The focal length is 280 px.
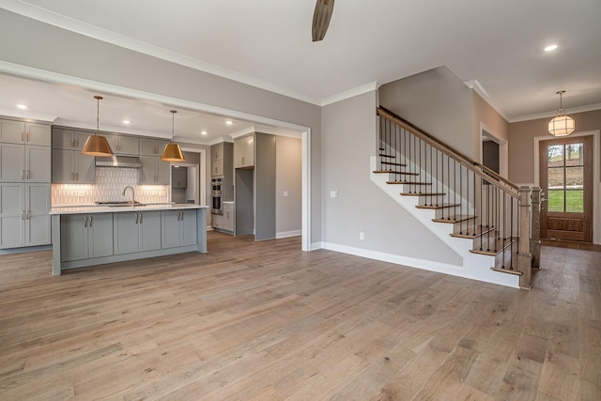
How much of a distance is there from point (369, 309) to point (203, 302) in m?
1.67

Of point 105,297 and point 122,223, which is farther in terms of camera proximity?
point 122,223

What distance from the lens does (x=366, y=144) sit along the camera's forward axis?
15.6 feet

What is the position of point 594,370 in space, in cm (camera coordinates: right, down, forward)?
(187, 108, 177)

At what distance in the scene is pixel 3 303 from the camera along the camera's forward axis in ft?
9.23

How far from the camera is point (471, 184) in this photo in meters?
4.88

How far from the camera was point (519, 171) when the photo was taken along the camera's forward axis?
268 inches

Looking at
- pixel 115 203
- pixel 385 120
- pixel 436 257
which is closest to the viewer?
pixel 436 257

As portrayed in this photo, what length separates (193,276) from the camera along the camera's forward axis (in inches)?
147

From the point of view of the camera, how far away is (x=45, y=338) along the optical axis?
216cm

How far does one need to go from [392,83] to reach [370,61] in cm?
206

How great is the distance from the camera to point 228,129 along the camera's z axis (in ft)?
22.3

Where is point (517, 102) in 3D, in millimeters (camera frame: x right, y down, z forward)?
(4516, -2029, 5785)

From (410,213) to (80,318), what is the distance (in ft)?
13.5

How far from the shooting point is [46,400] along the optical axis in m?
1.50

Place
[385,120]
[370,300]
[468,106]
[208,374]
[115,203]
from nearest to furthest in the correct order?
[208,374], [370,300], [468,106], [385,120], [115,203]

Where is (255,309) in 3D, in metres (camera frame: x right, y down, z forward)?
(-0.43, 1.05, 2.69)

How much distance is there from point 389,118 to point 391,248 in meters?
2.11

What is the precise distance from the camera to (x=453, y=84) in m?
4.92

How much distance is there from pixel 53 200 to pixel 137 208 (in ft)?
10.8

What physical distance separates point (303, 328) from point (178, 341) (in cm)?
97

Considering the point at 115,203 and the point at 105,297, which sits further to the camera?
the point at 115,203

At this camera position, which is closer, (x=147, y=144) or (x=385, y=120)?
(x=385, y=120)
